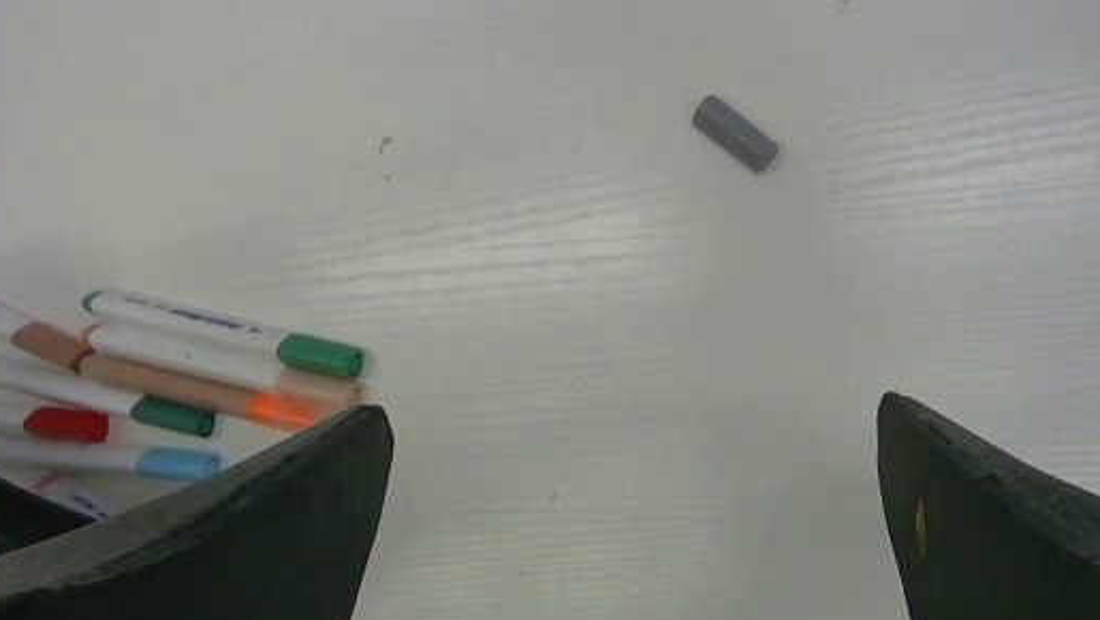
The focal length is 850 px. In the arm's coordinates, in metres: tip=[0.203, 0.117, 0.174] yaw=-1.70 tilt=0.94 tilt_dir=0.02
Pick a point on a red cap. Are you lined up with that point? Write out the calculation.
Red cap: at (50, 424)
Where the gripper would land if it went straight down: (737, 391)
Offset right in the picture ≈ -0.284 m
Offset up in the picture ≈ -0.013 m
Picture right, in the arm's axes = (cos(yaw), sin(yaw)) = (cos(-1.70), sin(-1.70)) = (-0.129, -0.992)
Picture up, in the arm's axes = (-sin(yaw), cos(yaw)) = (0.992, -0.129)
Move = offset right × picture right + offset up × picture up = -0.284 × (-0.129, -0.992) + (-0.013) × (0.992, -0.129) = (0.024, 0.283) m
New position = tip + move = (0.203, 0.117) + (0.024, 0.283) = (0.227, 0.400) m
Distance to move = √(0.024² + 0.283²) = 0.284 m
Lined up (within 0.02 m)? 0.284 ≥ 0.02, so no
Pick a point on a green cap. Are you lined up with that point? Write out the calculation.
Green cap: at (306, 351)
Where the gripper would land if it went straight down: (737, 391)
Offset right in the picture ≈ -0.162 m
Offset up in the picture ≈ 0.016 m
Picture right, in the arm's axes = (cos(yaw), sin(yaw)) = (cos(-1.70), sin(-1.70)) = (-0.129, -0.992)
Picture up, in the arm's axes = (-sin(yaw), cos(yaw)) = (0.992, -0.129)
Move = offset right × picture right + offset up × picture up = -0.162 × (-0.129, -0.992) + 0.016 × (0.992, -0.129) = (0.037, 0.159) m
New position = tip + move = (0.203, 0.117) + (0.037, 0.159) = (0.240, 0.276) m
Distance to move = √(0.037² + 0.159²) = 0.163 m
Lined up (within 0.02 m)? 0.163 ≥ 0.02, so no
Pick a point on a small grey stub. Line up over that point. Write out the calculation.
Small grey stub: at (720, 120)
Where the gripper would land if it went straight down: (737, 391)
Offset right in the picture ≈ -0.003 m
Offset up in the picture ≈ 0.093 m
Picture right, in the arm's axes = (cos(yaw), sin(yaw)) = (cos(-1.70), sin(-1.70)) = (-0.129, -0.992)
Picture up, in the arm's axes = (-sin(yaw), cos(yaw)) = (0.992, -0.129)
Move = offset right × picture right + offset up × picture up = -0.003 × (-0.129, -0.992) + 0.093 × (0.992, -0.129) = (0.093, -0.009) m
New position = tip + move = (0.203, 0.117) + (0.093, -0.009) = (0.296, 0.108) m
Distance to move = √(0.093² + (-0.009)²) = 0.093 m
Already lined up (within 0.02 m)? 0.093 ≥ 0.02, so no
